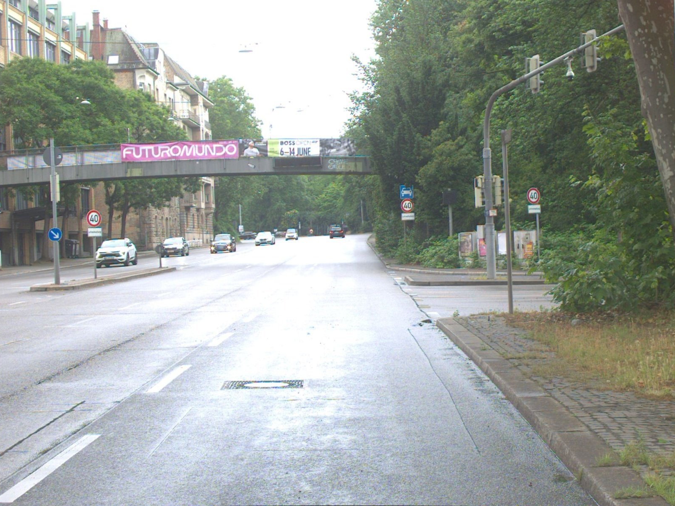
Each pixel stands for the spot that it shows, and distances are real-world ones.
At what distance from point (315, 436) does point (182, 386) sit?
4.04 m

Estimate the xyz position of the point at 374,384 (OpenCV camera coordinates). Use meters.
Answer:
(0.37, 1.31, 14.52)

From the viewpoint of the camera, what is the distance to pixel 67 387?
49.2 feet

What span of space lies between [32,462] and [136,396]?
416 centimetres

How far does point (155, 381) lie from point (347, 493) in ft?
22.3

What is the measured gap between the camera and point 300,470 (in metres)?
9.37

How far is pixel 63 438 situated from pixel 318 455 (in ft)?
7.38

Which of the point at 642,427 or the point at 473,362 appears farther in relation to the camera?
the point at 473,362

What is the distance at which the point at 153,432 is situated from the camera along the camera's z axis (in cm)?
1134

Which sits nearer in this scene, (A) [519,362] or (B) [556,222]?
(A) [519,362]

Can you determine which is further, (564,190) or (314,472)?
(564,190)

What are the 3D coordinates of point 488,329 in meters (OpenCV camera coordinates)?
(2.13, 1.08, 20.39)

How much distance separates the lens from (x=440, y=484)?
8941 mm

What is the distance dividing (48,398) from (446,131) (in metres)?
49.3

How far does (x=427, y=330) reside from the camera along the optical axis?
894 inches

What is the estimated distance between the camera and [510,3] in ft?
193

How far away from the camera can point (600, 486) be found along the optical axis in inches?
325

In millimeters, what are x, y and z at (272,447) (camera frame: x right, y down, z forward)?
(-465, 1388, 10376)

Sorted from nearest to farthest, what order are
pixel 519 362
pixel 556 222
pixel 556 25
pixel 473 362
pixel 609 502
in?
pixel 609 502 < pixel 519 362 < pixel 473 362 < pixel 556 25 < pixel 556 222

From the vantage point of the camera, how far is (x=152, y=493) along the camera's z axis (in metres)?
8.68

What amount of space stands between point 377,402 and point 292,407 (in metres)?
0.81

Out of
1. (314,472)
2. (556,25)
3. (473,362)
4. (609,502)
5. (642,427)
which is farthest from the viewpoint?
(556,25)

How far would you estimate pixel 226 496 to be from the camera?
8.42 m
